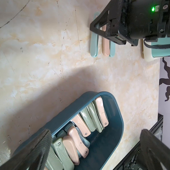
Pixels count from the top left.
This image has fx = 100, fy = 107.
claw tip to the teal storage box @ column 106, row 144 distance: 21.2 cm.
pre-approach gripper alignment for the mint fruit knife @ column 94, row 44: Right 0.1 cm, up 6.1 cm.
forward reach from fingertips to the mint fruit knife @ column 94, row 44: 19.3 cm.
